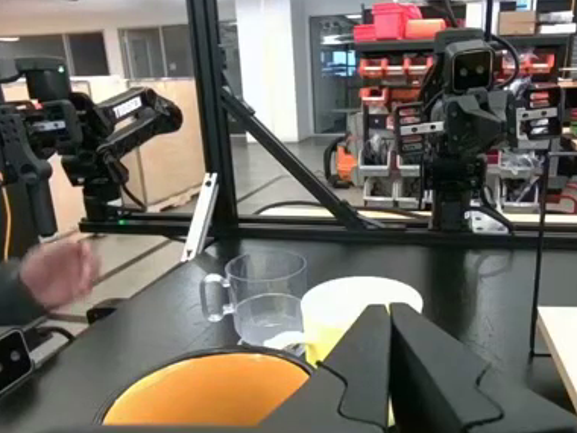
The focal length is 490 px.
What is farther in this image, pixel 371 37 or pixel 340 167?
pixel 340 167

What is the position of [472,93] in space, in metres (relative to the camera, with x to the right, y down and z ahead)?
(0.201, -0.133, 0.521)

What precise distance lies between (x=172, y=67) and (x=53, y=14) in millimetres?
1002

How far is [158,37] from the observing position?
461.6 centimetres

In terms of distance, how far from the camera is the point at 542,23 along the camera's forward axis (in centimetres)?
208.1

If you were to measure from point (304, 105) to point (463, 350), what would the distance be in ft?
16.24

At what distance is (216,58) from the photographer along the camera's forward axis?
767 millimetres

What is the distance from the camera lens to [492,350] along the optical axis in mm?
437

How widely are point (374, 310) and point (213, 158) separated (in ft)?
2.40

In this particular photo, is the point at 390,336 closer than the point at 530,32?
Yes

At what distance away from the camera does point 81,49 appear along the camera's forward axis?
4543 mm

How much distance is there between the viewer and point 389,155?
2460 mm

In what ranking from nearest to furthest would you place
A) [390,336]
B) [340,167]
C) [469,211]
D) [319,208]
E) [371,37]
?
[390,336], [469,211], [319,208], [371,37], [340,167]

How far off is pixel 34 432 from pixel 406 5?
7.949 feet

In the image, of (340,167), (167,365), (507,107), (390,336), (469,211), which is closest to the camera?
(390,336)

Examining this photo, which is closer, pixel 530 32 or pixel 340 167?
pixel 530 32

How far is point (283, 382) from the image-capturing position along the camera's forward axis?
271 mm

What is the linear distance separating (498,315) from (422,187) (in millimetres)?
266

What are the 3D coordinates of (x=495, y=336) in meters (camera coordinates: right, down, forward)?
(0.204, 0.118, 0.460)

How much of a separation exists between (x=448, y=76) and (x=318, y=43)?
14.640 ft

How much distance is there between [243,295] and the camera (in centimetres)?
50.3

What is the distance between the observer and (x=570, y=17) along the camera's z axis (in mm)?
2023

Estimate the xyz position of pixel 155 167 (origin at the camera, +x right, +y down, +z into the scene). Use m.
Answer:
(-0.995, -0.364, 3.876)
